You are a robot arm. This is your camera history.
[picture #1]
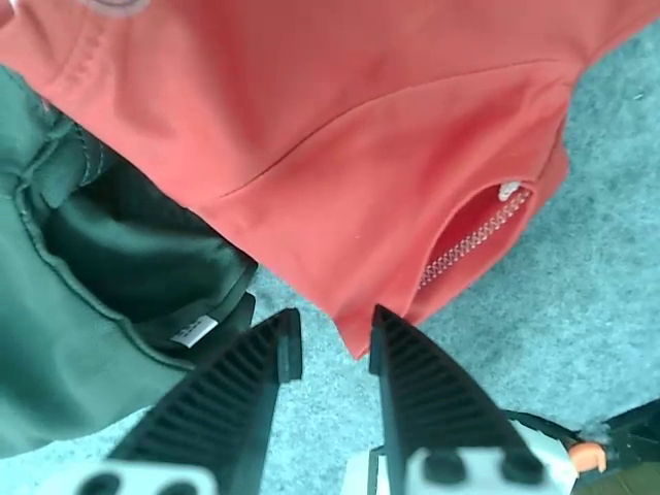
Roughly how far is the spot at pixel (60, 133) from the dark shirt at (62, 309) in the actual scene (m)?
Approx. 0.053 m.

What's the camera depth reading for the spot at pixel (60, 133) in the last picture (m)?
Approx. 0.136 m.

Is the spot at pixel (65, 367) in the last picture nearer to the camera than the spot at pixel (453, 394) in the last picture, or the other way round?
The spot at pixel (453, 394) in the last picture.

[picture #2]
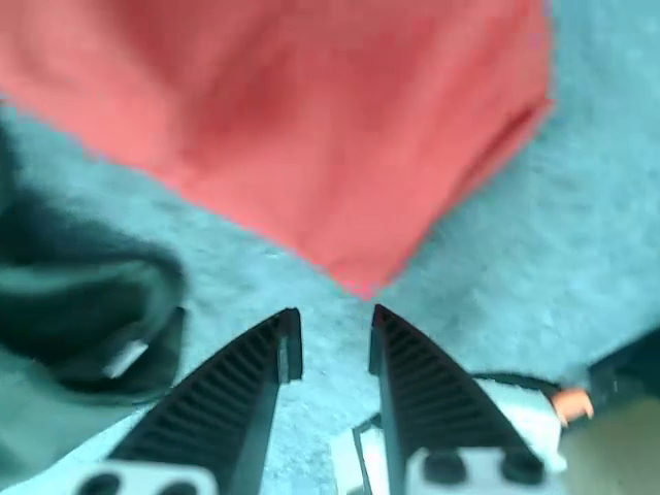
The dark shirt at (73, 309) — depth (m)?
Approx. 0.168 m.

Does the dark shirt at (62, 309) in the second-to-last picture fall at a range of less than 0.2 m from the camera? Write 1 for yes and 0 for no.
1

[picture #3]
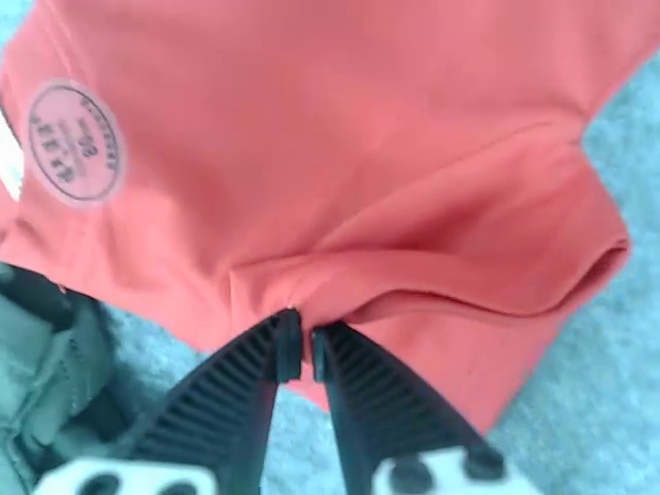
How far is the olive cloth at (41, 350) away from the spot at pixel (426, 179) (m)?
Approx. 0.135 m.

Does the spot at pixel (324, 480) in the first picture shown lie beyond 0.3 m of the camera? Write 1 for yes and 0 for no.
0

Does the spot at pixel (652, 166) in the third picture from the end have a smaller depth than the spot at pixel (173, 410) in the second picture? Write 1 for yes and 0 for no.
0

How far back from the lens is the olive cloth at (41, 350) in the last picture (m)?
Approx. 0.151 m.

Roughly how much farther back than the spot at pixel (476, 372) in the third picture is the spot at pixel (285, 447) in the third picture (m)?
Approx. 0.027 m.

